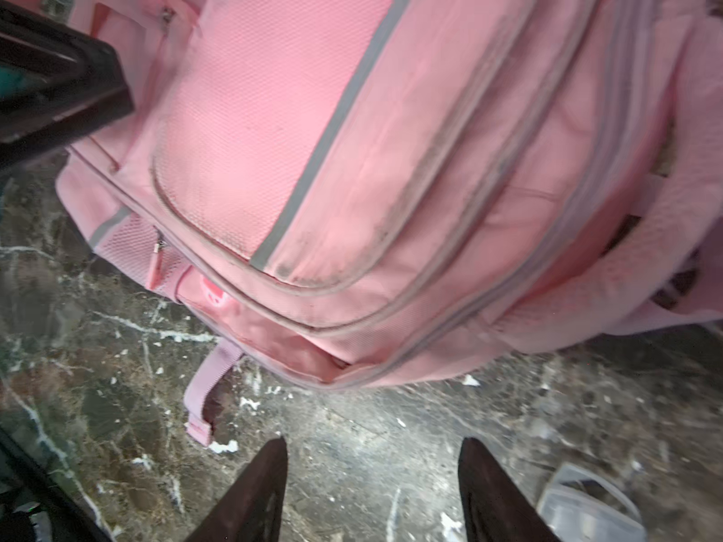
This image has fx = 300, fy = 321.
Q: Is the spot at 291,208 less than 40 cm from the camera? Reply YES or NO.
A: YES
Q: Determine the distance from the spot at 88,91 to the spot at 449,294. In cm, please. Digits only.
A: 17.9
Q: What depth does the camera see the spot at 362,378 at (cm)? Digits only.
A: 14.4
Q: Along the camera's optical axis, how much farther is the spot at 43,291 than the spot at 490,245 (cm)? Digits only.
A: 23.7
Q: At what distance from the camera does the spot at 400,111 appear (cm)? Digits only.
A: 13.8
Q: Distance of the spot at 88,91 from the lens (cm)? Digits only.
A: 13.5
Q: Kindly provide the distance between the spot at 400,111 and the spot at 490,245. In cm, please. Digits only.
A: 7.0
